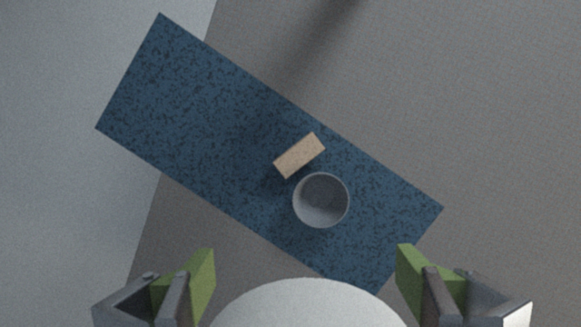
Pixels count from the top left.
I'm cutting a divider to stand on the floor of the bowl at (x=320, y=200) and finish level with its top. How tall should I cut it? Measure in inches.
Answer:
2
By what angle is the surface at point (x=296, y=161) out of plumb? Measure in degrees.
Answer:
90
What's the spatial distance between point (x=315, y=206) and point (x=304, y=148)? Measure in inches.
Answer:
5
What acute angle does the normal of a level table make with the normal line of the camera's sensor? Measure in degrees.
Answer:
8
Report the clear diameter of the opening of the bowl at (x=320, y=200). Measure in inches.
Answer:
4
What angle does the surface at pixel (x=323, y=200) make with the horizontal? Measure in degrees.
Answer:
0
